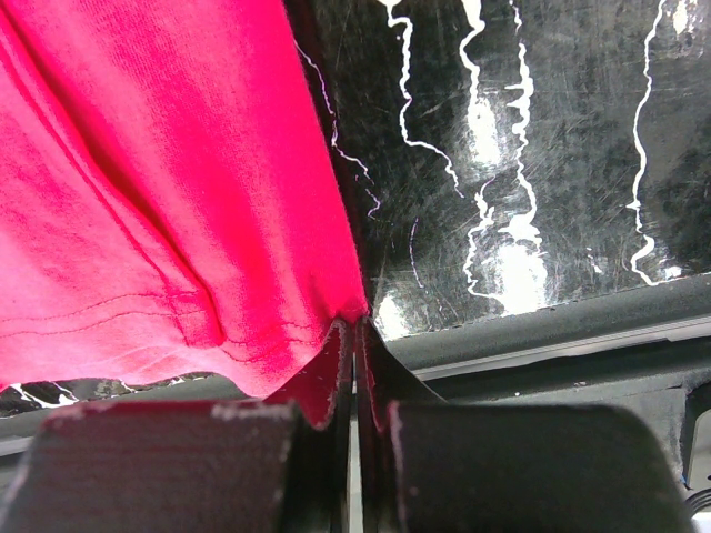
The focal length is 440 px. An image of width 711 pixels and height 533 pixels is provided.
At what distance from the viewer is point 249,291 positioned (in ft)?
0.428

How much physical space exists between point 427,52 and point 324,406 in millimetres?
77

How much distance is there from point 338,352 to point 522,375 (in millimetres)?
97

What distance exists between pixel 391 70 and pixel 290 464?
3.45 inches

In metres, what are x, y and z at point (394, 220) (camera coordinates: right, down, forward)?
(0.010, -0.014, 0.123)

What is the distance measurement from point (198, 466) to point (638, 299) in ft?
0.547

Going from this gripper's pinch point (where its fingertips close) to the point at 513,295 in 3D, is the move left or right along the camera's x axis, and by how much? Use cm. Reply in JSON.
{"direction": "right", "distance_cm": 5.1}

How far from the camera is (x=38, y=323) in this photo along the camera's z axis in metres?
0.150

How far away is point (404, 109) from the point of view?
0.337 feet

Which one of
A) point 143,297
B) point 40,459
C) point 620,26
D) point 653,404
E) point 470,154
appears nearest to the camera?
point 40,459

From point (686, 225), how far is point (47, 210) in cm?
17.7

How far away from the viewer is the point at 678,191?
0.111 meters

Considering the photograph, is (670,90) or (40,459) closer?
(40,459)

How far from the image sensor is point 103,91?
10.0 cm

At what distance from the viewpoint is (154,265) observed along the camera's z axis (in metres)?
0.129

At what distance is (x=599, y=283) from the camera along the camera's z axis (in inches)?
5.20

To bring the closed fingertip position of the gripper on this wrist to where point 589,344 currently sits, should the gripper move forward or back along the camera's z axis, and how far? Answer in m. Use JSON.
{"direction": "forward", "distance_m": 0.019}

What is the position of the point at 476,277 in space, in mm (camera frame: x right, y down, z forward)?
(36, 2, 134)

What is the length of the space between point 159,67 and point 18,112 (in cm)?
3.9

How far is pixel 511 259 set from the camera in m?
0.129

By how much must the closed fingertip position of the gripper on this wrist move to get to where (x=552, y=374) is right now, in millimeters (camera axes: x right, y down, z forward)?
(77, 21, 19)

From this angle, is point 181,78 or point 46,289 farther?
point 46,289

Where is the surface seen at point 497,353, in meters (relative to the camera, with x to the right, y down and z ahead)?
(0.054, 0.033, 0.172)

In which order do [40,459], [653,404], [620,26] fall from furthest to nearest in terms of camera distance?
[653,404], [620,26], [40,459]

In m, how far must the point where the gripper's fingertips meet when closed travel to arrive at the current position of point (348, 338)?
0.027

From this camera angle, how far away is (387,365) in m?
0.099

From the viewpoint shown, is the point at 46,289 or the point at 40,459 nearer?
the point at 40,459
